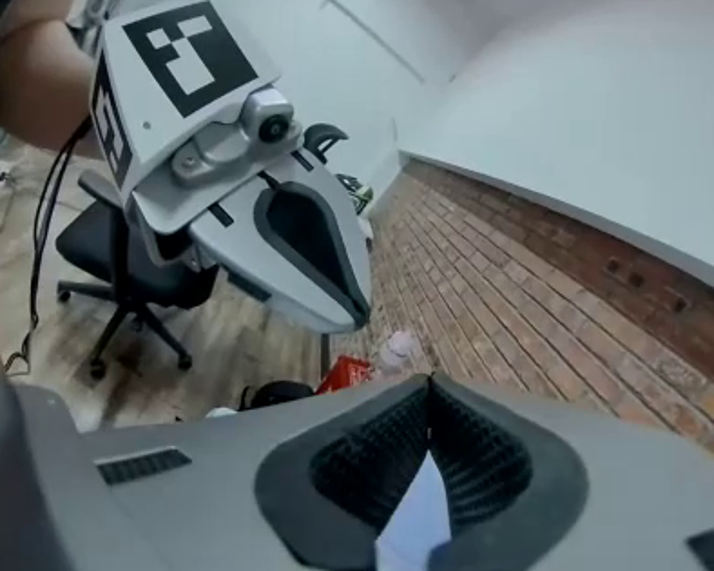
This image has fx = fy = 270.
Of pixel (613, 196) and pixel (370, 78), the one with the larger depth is pixel (370, 78).
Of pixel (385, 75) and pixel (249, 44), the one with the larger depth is pixel (385, 75).
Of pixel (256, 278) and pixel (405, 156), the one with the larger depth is pixel (405, 156).
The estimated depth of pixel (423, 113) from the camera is two hundred thirty-two centimetres.
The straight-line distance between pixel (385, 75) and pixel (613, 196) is two hundred forty-nine centimetres.
